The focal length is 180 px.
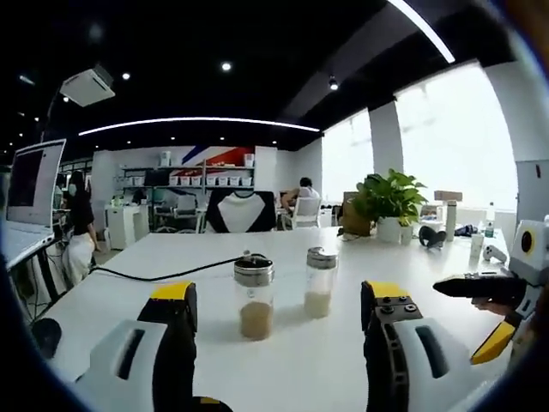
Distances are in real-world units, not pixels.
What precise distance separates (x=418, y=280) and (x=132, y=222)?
3704mm

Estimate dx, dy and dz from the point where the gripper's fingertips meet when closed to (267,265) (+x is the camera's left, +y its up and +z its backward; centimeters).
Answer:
(1.5, -2.9, -10.0)

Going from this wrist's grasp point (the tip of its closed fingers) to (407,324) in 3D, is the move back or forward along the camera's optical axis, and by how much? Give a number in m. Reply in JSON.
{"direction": "back", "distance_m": 0.080}

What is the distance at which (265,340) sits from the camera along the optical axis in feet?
0.694

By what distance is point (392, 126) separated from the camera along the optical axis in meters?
2.213

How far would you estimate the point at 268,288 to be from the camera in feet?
0.720

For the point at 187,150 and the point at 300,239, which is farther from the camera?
the point at 187,150

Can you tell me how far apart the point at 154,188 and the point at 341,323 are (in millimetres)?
3908

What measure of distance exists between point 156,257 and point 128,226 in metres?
2.829

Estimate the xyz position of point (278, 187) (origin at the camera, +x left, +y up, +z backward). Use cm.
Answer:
(7.0, 49.7, -529.8)

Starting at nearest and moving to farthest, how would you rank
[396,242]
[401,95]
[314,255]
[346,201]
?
[314,255], [396,242], [346,201], [401,95]

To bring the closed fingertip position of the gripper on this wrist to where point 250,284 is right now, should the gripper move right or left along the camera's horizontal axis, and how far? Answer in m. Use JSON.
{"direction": "left", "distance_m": 0.036}

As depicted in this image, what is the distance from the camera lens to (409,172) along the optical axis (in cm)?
207.5

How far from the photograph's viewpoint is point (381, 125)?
7.938 ft

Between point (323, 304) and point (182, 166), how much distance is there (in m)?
5.204

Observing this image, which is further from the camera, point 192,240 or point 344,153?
point 344,153

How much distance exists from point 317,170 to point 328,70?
2.683 metres

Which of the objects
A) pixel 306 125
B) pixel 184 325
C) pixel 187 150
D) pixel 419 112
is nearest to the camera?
pixel 184 325

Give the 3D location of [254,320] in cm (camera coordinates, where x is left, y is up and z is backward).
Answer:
(3.7, -16.1, -21.1)

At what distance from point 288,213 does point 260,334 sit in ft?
8.583

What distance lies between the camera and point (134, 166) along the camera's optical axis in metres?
3.929

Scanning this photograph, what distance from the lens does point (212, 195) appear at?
3.877ft

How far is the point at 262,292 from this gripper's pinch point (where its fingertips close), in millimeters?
112

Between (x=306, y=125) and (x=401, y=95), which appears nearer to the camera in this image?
(x=401, y=95)

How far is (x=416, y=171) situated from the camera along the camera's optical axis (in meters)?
1.963

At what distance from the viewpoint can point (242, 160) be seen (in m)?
5.041

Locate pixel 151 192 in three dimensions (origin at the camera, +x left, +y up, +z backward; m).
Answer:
(2.672, 0.242, -3.023)
